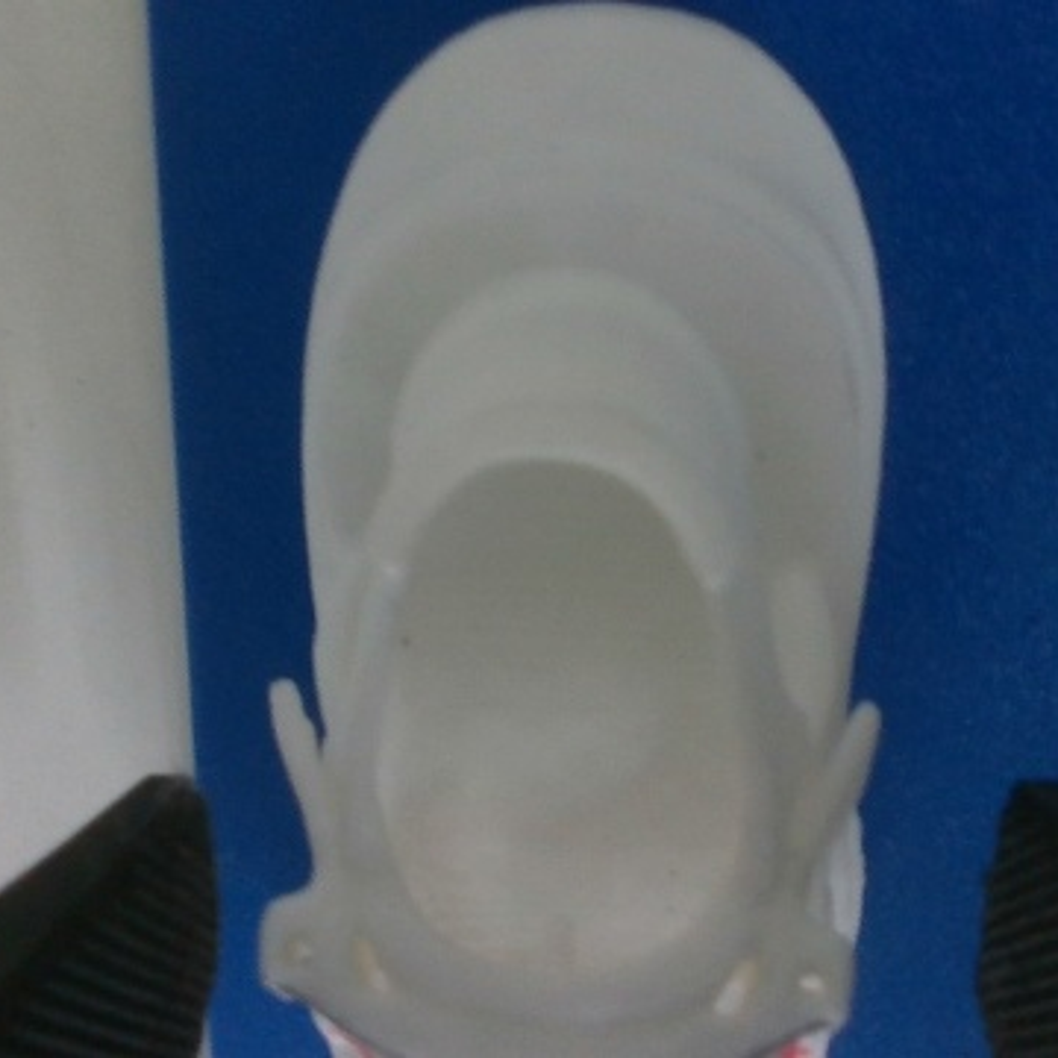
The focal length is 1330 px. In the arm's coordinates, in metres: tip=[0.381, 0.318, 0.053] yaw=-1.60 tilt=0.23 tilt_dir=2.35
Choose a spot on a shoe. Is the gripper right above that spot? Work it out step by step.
Shoe: at (595, 530)
Where the gripper would land: (630, 672)
Error right in the image ~ -0.005 m
Error up in the image ~ 0.018 m
Image right, in the arm's axes = (cos(yaw), sin(yaw)) = (cos(-1.60), sin(-1.60)) = (-0.029, -1.000)
Image up, in the arm's axes = (-sin(yaw), cos(yaw)) = (1.000, -0.029)
Move = error right * image right + error up * image up = -0.005 * (-0.029, -1.000) + 0.018 * (1.000, -0.029) = (0.018, 0.004) m
Target = tip + move = (0.381, 0.318) + (0.018, 0.004) = (0.399, 0.322) m
Distance to move = sqrt(0.018**2 + 0.004**2) = 0.018 m
Lined up (within 0.02 m)? 0.018 < 0.02, so yes
